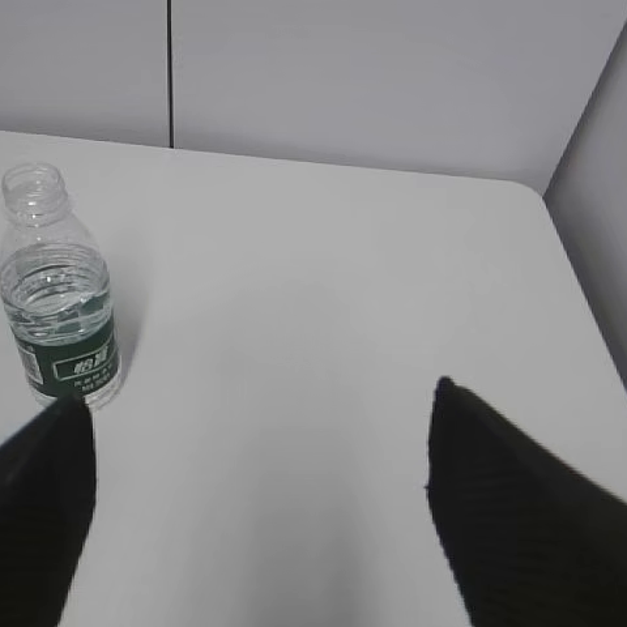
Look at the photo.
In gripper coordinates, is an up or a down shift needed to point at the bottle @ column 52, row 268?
down

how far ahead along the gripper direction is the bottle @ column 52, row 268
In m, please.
0.220

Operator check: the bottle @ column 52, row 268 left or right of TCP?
left

